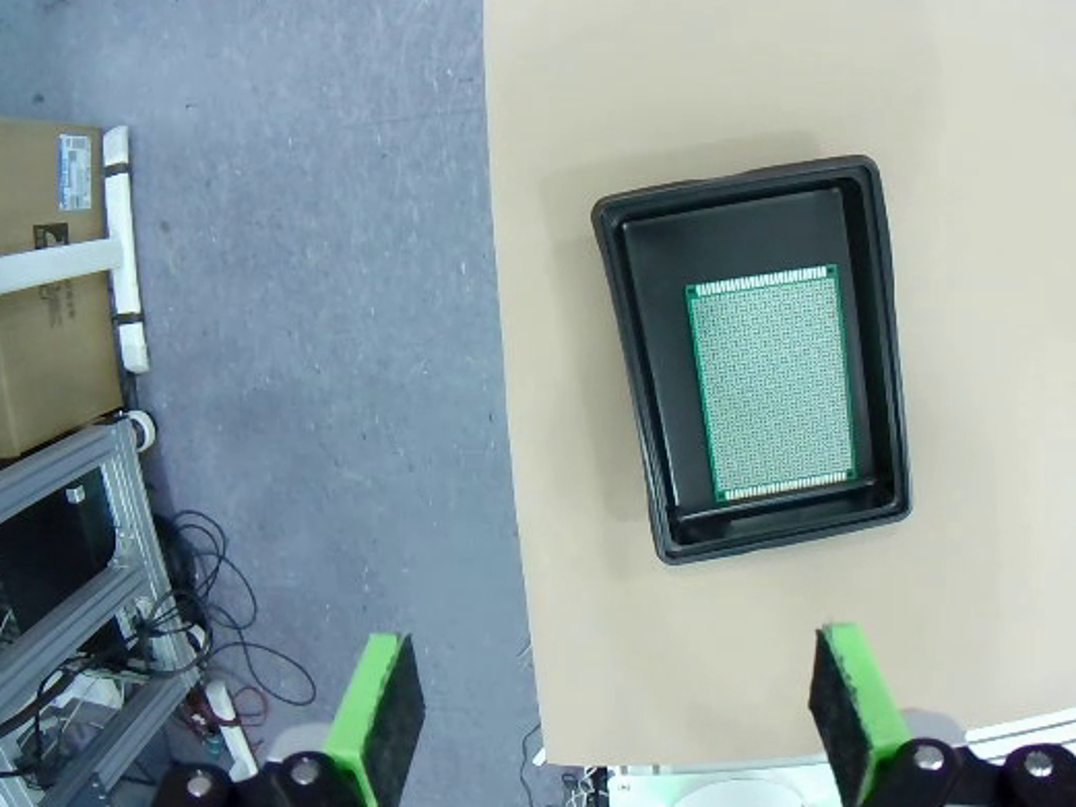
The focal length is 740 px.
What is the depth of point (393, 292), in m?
1.27
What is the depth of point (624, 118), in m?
0.35
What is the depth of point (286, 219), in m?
1.23
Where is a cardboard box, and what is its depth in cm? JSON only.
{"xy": [44, 345], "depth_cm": 106.0}
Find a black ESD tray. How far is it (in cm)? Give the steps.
Pixel: (777, 219)
Endpoints: (630, 381), (895, 337)
Apparent size = √((895 - 630)² + (381 - 337)²) = 269 px
True size ≈ 13.3 cm
Depth = focal length × true size / apparent size = 740 × 13.3 / 269 = 36.6 cm
